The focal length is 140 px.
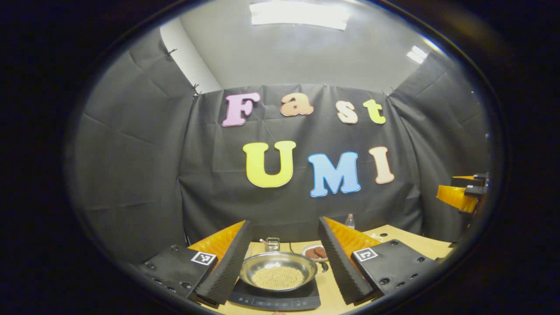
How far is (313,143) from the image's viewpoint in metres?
0.970

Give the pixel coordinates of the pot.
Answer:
(278, 270)

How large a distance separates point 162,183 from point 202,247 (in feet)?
3.020

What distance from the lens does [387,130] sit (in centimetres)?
96.6

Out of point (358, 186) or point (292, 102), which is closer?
point (358, 186)

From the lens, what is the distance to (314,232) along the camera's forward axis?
80.0 centimetres

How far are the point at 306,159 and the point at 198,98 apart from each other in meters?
1.201

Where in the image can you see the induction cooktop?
[275,299]

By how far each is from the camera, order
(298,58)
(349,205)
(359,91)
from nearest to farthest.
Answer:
(349,205) < (359,91) < (298,58)

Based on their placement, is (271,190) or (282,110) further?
(282,110)

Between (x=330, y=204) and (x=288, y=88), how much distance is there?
1162mm

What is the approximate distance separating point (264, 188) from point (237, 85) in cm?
253.6

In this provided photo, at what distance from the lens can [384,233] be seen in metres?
0.618

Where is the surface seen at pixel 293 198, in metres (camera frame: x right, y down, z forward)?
(0.089, 0.284, 0.872)

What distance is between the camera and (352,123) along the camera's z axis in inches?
39.70

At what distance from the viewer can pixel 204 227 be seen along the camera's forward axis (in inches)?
31.12

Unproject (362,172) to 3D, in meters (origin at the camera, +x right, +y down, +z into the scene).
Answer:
(0.602, 0.102, 0.892)

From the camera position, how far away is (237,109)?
1.053 meters

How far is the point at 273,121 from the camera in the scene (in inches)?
40.18
